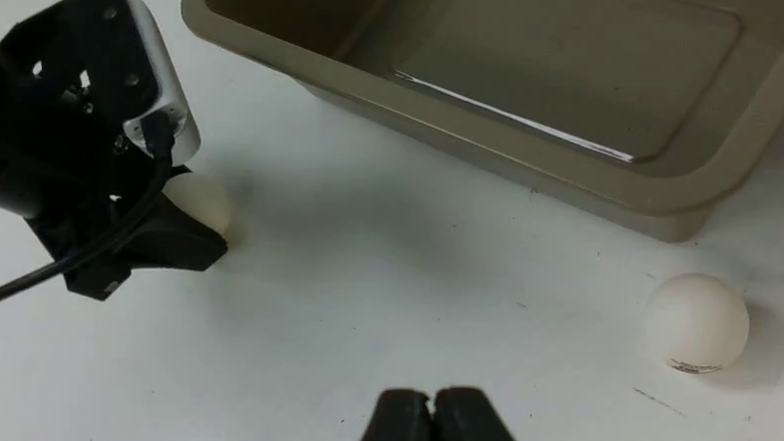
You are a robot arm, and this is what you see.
> Can you estimate how wide the white table tennis ball near 697,314 actually is? Answer in centimeters. Roughly is fine.
Approximately 4 cm.
> please estimate depth for the white table tennis ball near 697,314
Answer in centimeters. Roughly is fine.
Estimated at 35 cm.
